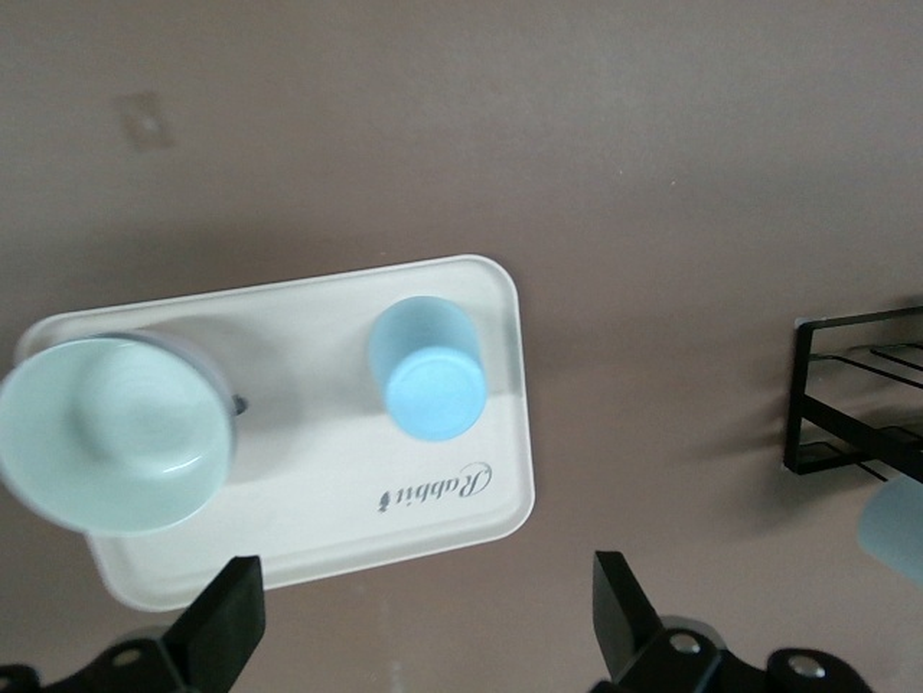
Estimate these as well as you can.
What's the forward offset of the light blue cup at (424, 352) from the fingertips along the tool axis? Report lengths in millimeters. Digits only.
131
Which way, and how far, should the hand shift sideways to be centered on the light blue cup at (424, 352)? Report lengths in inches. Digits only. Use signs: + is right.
-0.4
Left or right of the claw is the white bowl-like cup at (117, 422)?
left
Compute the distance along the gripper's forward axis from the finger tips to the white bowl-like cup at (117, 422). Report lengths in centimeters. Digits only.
18.1
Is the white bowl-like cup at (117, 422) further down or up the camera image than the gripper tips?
up
